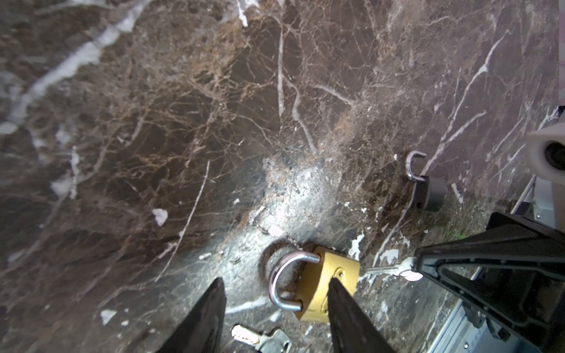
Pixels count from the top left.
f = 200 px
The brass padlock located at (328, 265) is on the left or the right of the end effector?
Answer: Hmm, right.
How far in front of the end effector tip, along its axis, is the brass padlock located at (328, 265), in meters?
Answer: Close to 0.034 meters.
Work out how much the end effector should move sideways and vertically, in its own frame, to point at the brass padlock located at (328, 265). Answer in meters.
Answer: It's 0.038 meters to the right and 0.025 meters down in the gripper's frame.
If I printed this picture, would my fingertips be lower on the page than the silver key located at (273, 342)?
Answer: No.
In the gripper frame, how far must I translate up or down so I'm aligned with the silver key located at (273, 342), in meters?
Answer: In the gripper's own frame, the vertical correction needed to align with the silver key located at (273, 342) is 0.079 meters down.
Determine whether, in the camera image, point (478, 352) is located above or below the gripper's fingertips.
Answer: In the camera image, point (478, 352) is below the gripper's fingertips.
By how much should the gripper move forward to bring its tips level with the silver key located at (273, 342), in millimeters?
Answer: Roughly 17 millimeters ahead of the tips.
